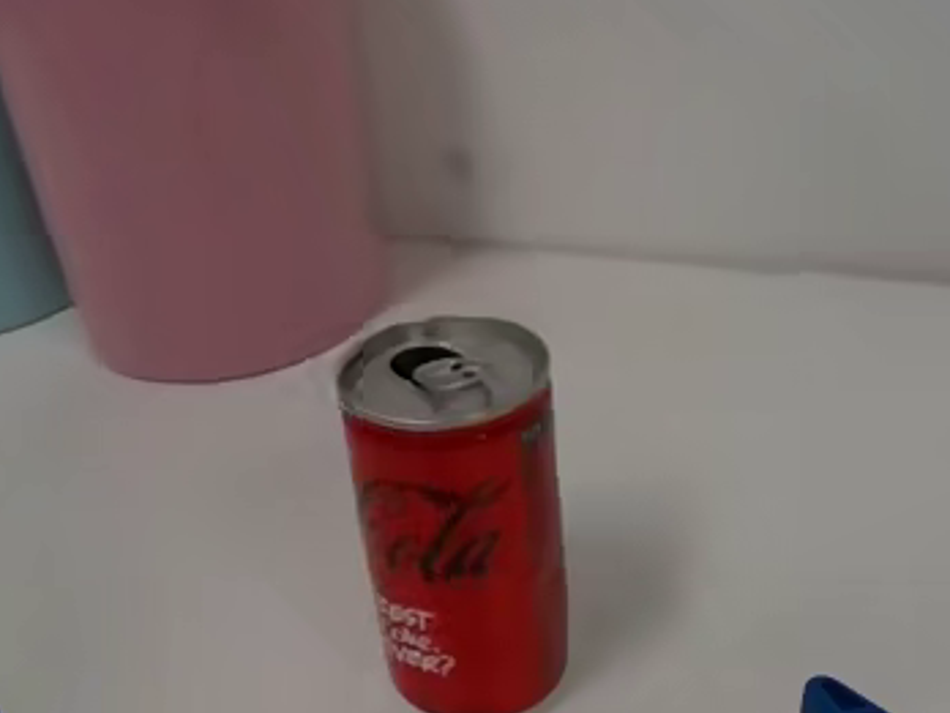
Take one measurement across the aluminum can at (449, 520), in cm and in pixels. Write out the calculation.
Actual size ≈ 5.0 cm
Opposite edges: (361, 528), (560, 511)
Size in pixels = √((560 - 361)² + (528 - 511)²) = 200 px
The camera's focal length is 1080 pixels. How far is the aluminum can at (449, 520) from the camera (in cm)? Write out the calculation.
Depth = focal length × actual size / size in pixels = 1080 × 5.0 / 200 = 27.0 cm
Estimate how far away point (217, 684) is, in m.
0.324
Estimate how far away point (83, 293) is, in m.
0.486
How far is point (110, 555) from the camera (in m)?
0.384
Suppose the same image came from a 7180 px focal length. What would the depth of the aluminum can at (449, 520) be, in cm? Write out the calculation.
Depth = focal length × actual size / size in pixels = 7180 × 5.0 / 200 = 179.5 cm
